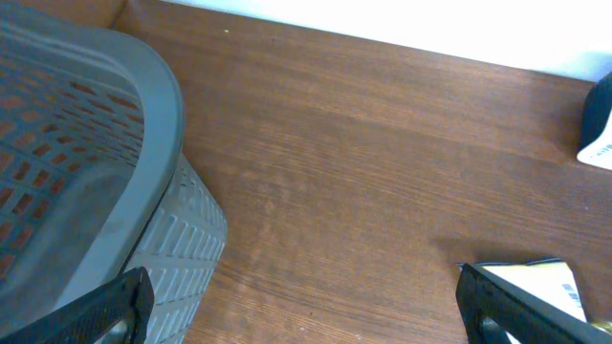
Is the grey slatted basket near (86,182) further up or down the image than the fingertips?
up
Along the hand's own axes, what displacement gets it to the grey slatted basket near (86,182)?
left: 297 millimeters / down: 121 millimeters / forward: 294 millimeters
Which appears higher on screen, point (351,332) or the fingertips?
the fingertips
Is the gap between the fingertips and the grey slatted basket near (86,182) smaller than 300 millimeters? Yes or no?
no
